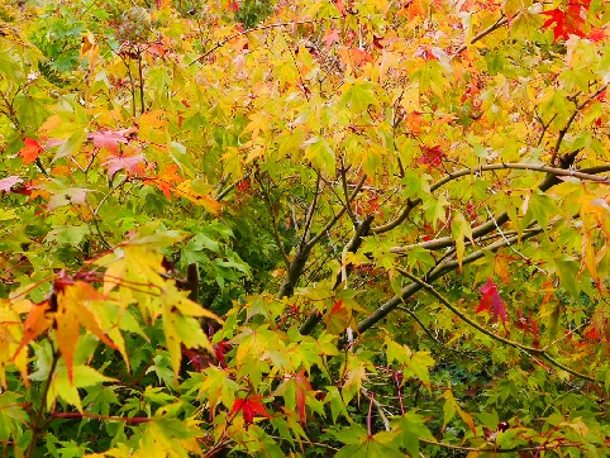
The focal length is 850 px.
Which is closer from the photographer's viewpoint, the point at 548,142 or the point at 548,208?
the point at 548,208

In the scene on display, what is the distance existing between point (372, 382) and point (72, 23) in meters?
2.07

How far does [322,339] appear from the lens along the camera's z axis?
7.36ft

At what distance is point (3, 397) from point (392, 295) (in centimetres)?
143

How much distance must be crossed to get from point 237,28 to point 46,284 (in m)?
3.46

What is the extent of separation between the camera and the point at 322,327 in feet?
8.99

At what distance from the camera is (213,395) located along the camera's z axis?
2.11 m

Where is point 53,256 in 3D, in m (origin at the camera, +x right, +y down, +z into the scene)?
(-0.70, 0.07, 2.41)

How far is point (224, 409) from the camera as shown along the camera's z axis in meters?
2.30

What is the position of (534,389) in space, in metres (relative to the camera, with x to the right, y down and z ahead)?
(0.99, 0.69, 3.66)

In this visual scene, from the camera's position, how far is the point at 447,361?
4.86 m

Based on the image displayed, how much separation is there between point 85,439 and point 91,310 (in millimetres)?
1794

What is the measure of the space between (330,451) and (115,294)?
2.04m

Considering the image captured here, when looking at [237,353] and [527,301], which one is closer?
[237,353]

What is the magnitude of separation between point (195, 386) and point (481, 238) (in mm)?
991

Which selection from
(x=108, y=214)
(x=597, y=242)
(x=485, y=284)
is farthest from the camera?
(x=485, y=284)

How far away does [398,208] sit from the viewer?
314 cm

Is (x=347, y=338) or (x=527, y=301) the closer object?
(x=347, y=338)

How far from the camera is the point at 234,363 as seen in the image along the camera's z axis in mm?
2123

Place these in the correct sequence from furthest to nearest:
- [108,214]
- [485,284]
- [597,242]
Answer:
[485,284] → [108,214] → [597,242]

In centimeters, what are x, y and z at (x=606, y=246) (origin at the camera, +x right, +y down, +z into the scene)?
(67, 4, 186)

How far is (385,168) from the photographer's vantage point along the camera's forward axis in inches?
94.4

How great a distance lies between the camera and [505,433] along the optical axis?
2.31 metres
